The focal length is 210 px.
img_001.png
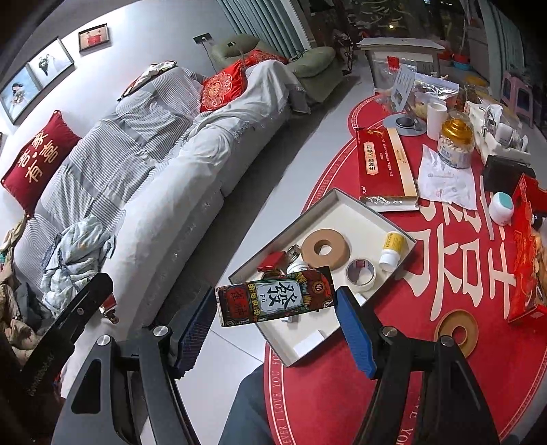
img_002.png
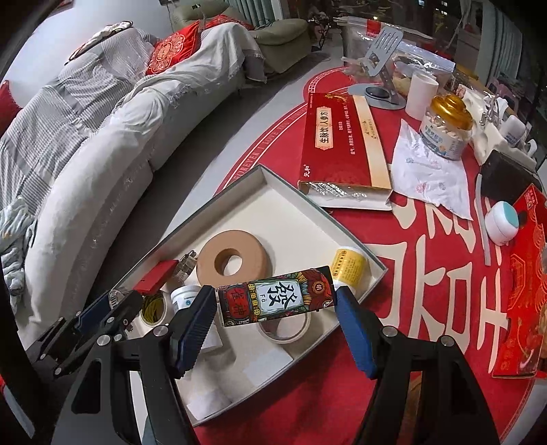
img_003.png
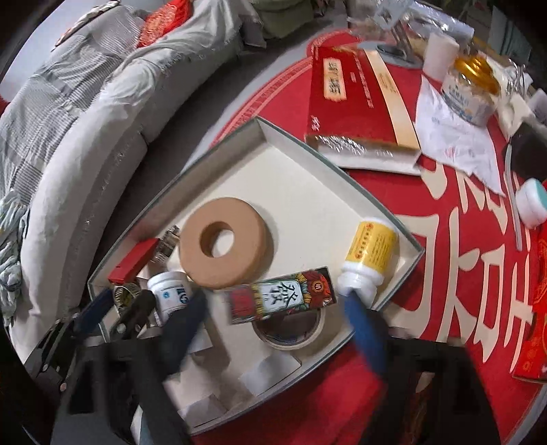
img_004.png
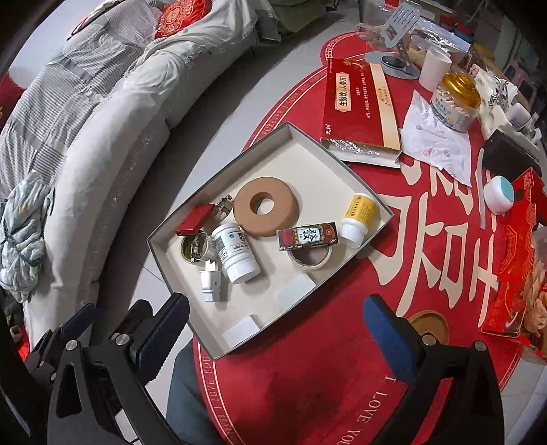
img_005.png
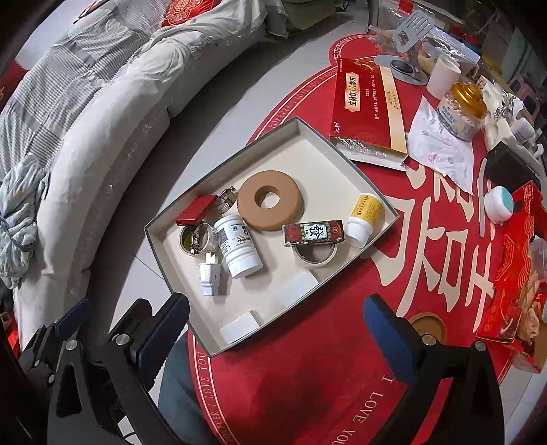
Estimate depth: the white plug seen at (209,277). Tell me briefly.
I'd say 238 millimetres.
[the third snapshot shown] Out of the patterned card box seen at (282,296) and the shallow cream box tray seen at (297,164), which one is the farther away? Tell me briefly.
Looks like the shallow cream box tray.
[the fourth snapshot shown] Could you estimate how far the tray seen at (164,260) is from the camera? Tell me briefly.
Depth: 293 millimetres.
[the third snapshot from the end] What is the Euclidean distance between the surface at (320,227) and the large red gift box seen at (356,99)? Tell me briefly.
About 167 millimetres, straight-line.
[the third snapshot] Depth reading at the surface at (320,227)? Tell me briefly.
182 millimetres from the camera.
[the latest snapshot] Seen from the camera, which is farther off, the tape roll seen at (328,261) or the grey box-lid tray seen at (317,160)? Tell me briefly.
Probably the grey box-lid tray.
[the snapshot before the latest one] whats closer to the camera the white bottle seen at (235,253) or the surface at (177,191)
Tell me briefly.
The closer one is the white bottle seen at (235,253).
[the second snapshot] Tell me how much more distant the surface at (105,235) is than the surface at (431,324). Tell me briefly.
Something like 444 millimetres.
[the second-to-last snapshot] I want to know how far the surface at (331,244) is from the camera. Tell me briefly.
Maybe 229 millimetres.
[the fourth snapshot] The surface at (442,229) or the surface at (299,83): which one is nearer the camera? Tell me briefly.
Should be the surface at (442,229).
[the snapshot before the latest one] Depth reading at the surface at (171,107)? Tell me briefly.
About 710 millimetres from the camera.
